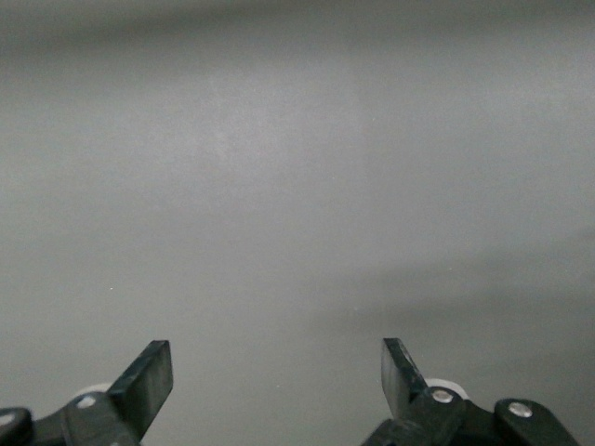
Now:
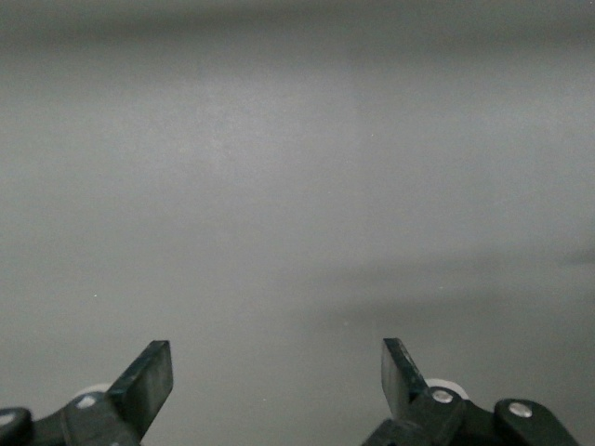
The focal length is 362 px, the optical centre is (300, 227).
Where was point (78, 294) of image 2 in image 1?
[95, 287]
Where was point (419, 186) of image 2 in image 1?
[423, 167]
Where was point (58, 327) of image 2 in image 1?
[77, 320]
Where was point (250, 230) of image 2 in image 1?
[257, 219]
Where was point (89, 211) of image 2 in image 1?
[102, 206]
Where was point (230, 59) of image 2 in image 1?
[231, 51]
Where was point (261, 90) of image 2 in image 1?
[262, 80]
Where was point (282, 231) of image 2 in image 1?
[288, 218]
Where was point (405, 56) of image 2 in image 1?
[404, 38]
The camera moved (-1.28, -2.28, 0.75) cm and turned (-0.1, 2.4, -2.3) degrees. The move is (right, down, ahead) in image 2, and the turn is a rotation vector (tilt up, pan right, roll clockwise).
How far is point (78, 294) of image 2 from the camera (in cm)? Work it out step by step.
Same point in image 1: (95, 287)
Lens distortion: small
With the camera's turn undone = (95, 287) rotated by (0.1, -2.4, 2.3) degrees = (72, 279)
Disparity in y = 279 - 294 = -15 px
Pixels from centre = 279 - 227 = 52 px
Depth = (focal length * move down - pixels from centre * move ahead) / disparity = (362 * (-2.28) - 52 * 0.75) / (-15) = (-825.36 - 39) / (-15) = -864.36 / (-15) = 57.6 cm
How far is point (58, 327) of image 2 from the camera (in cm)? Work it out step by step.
Same point in image 1: (77, 320)
Lens distortion: small
With the camera's turn undone = (77, 320) rotated by (0.1, -2.4, 2.3) degrees = (52, 312)
Disparity in y = 312 - 327 = -15 px
Pixels from centre = 312 - 227 = 85 px
Depth = (focal length * move down - pixels from centre * move ahead) / disparity = (362 * (-2.28) - 85 * 0.75) / (-15) = (-825.36 - 63.75) / (-15) = -889.11 / (-15) = 59.3 cm
